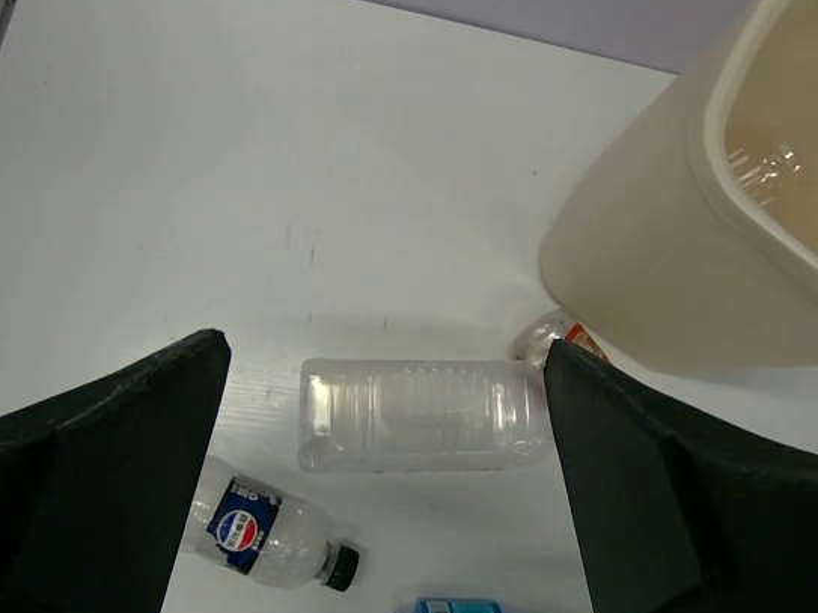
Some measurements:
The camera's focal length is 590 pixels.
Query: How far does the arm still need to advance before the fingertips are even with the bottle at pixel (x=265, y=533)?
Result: The forward offset of the bottle at pixel (x=265, y=533) from the gripper's fingertips along the approach axis is 4.0 cm.
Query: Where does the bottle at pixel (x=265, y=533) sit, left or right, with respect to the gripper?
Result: With respect to the fingers, the bottle at pixel (x=265, y=533) is located on the left.
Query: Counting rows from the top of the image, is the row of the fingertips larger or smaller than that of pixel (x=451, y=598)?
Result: The row number is smaller for the fingertips.
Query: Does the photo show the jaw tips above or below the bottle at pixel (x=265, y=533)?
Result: The jaw tips appear above the bottle at pixel (x=265, y=533) in the photo.
